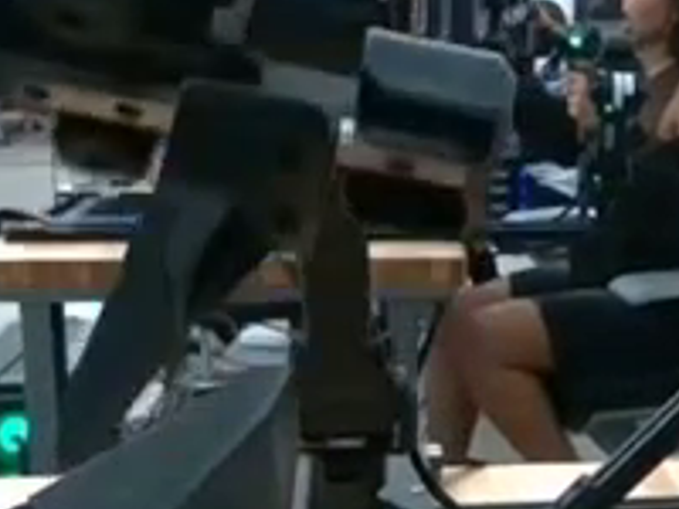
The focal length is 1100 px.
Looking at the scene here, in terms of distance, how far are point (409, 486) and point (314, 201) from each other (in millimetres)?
626

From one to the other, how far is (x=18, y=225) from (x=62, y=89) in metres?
1.823

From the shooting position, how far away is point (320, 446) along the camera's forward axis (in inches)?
28.74

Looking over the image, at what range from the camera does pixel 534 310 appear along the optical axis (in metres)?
2.058

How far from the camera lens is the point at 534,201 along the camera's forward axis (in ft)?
8.216

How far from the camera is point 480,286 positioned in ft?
7.040

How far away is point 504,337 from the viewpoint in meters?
2.065

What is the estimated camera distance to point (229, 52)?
0.242 metres

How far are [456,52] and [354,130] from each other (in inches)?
1.08

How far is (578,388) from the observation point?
80.69 inches

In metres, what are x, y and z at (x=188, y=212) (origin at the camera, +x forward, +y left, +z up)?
(0.222, 0.029, 0.008)

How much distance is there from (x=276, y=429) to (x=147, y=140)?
0.535ft

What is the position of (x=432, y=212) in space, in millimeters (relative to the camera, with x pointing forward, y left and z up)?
(257, -22, 10)

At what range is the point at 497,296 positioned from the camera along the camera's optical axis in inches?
85.05

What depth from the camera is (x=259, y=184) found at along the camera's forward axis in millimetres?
224

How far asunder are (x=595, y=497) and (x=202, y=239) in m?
0.591

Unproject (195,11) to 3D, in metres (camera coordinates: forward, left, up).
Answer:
(0.235, 0.029, 0.051)

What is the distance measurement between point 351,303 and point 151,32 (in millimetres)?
440
